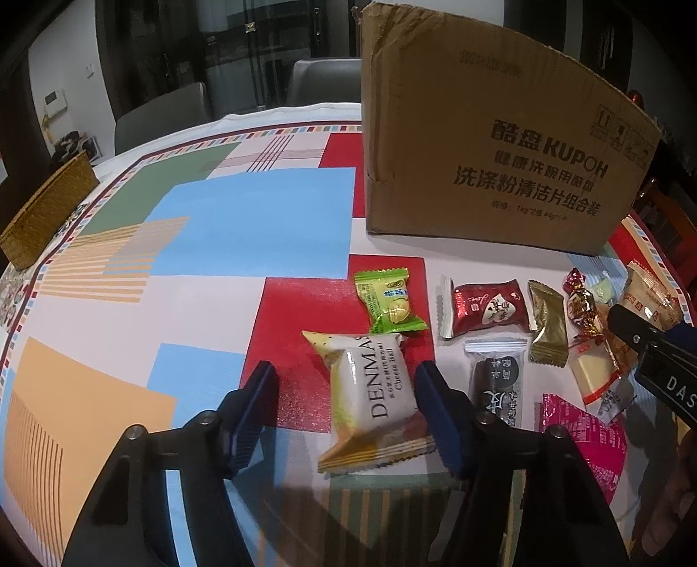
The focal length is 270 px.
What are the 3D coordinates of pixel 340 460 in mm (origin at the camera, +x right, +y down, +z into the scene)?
(-2, 63, 90)

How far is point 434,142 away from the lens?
0.120 meters

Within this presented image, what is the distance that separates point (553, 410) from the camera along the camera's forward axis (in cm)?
9.1

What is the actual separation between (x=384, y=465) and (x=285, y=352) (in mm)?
72

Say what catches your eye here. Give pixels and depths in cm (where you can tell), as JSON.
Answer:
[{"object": "green candy", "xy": [388, 301], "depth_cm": 13.2}, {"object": "gold pack", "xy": [547, 323], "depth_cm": 12.3}, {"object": "open-topped cardboard box", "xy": [479, 153], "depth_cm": 12.0}, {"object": "red pack", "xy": [484, 308], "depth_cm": 12.3}, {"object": "wicker basket", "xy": [44, 214]}]

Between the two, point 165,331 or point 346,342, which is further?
point 165,331

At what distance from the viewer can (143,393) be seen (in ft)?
0.367

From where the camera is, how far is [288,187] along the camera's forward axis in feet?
0.743

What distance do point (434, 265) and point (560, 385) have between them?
0.356ft

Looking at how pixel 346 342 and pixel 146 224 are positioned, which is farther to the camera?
pixel 146 224

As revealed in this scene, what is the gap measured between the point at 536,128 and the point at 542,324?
11.2 centimetres

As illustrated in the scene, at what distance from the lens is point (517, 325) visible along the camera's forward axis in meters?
0.132

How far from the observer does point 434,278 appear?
0.507ft

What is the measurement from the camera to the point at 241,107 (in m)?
1.119

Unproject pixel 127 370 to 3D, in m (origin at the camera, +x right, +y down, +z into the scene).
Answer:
(-0.133, 0.046, 0.120)

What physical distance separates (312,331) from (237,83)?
1.535 meters

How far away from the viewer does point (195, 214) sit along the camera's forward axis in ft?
0.693
